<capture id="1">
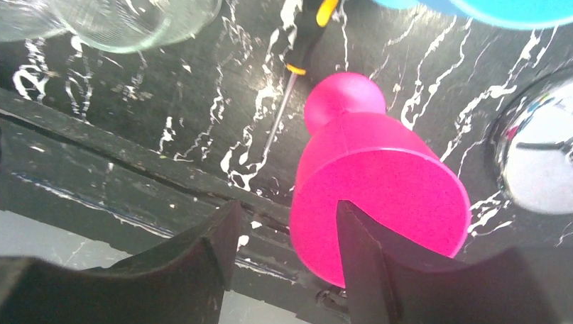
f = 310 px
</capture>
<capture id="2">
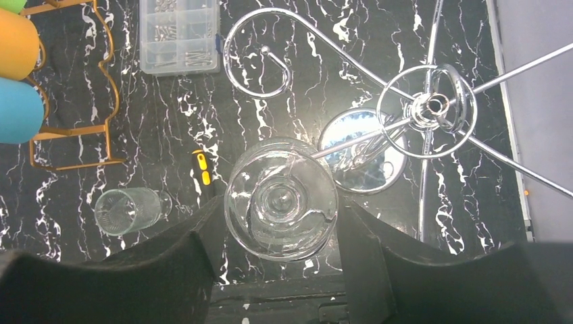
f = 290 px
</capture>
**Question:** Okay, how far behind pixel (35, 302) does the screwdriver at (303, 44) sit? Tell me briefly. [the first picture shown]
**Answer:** The difference in camera distance, the screwdriver at (303, 44) minus pixel (35, 302), is 21.0 centimeters.

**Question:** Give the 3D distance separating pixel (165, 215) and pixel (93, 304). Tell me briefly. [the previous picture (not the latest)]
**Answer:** distance from pixel (165, 215) to pixel (93, 304) is roughly 33.7 centimeters

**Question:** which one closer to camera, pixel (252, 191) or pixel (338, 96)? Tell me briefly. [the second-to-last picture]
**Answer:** Of pixel (252, 191) and pixel (338, 96), the lower depth value goes to pixel (338, 96).

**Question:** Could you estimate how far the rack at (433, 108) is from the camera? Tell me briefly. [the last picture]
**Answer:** The distance between the lens and the rack at (433, 108) is 16.8 centimeters.

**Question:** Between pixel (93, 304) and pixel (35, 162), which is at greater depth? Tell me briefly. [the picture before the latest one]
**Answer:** Ranking pixel (93, 304) and pixel (35, 162) by depth, the farther comes out as pixel (35, 162).

